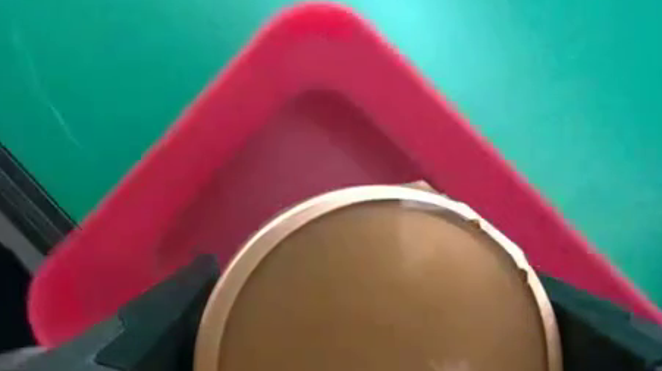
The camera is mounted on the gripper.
Operator: What is the distance between the camera and the gold lid at (377, 314)? Measure in mm. A rough figure will do.
Robot: 77
Operator: What is the distance between the camera and the red container at (320, 116)? Measure in mm. A rough figure will do.
Robot: 187
Operator: What is the distance between the camera and the point at (353, 125)? Measure in mm. A rough figure will do.
Robot: 187
Operator: What is the distance between the camera and the point at (289, 340)? Measure in mm. A rough figure will do.
Robot: 74
Operator: What is the distance between the camera and the point at (347, 230)? Measure in mm. A rough figure will do.
Robot: 78
Operator: What is the distance between the camera and the point at (493, 3)? Measure in mm. A rough figure will do.
Robot: 202
Operator: Can you measure the gold lid at (377, 314) to the red container at (320, 116)? Measure in mm. A rough figure will do.
Robot: 120
